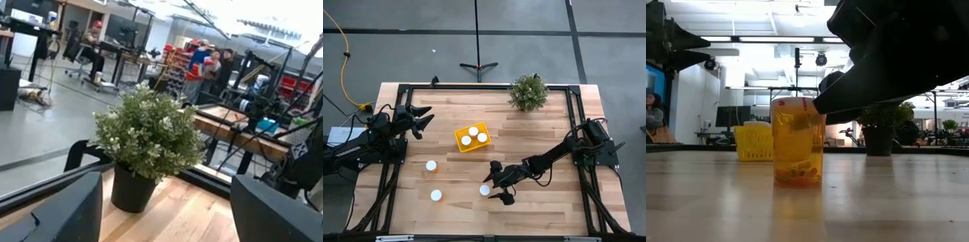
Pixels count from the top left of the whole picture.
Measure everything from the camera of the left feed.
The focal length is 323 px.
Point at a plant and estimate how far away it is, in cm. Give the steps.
Pixel: (148, 142)
Edge pixels: (107, 111), (201, 159)
Size in the image = sqrt((201 - 107)^2 + (159 - 111)^2) = 106 px
True size ≈ 17.3 cm
Depth = focal length * true size / size in the image = 323 * 17.3 / 106 = 52.7 cm
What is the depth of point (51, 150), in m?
2.85
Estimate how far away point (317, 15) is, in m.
4.36
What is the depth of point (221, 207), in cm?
70.3
